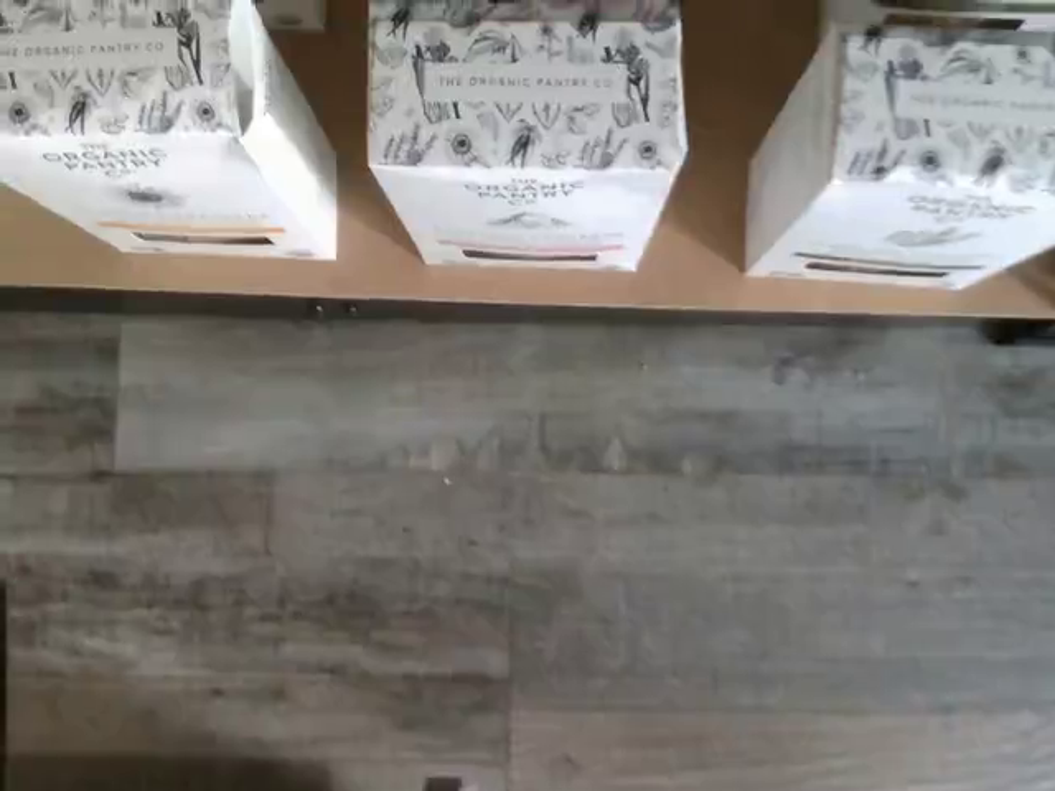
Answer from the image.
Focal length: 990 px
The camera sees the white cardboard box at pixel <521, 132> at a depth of 37.9 cm.
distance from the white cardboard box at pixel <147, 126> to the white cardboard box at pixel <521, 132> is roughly 14.2 cm
